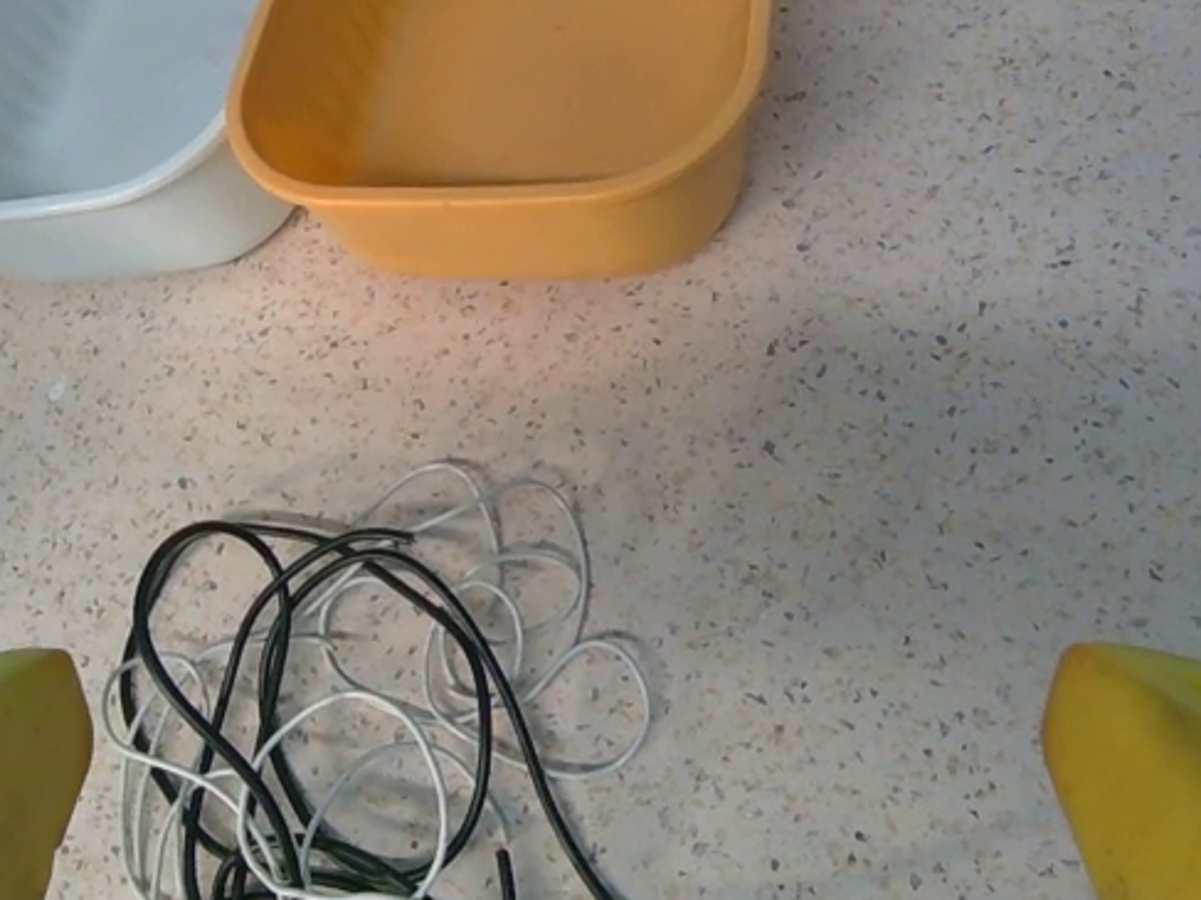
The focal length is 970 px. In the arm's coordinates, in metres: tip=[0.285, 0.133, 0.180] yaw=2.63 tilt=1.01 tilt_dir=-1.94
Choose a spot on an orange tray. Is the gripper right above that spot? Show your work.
Orange tray: at (499, 220)
Where the gripper would land: (724, 821)
Gap right in the picture ≈ -0.041 m
Gap up in the picture ≈ 0.147 m
Picture right, in the arm's axes = (cos(yaw), sin(yaw)) = (cos(2.63), sin(2.63)) = (-0.872, 0.490)
Picture up, in the arm's axes = (-sin(yaw), cos(yaw)) = (-0.490, -0.872)
Move = gap right × picture right + gap up × picture up = -0.041 × (-0.872, 0.490) + 0.147 × (-0.490, -0.872) = (-0.036, -0.148) m
Target = tip + move = (0.285, 0.133) + (-0.036, -0.148) = (0.249, -0.015) m
Distance to move = √((-0.036)² + (-0.148)²) = 0.152 m
Lined up (within 0.02 m)? 0.152 ≥ 0.02, so no
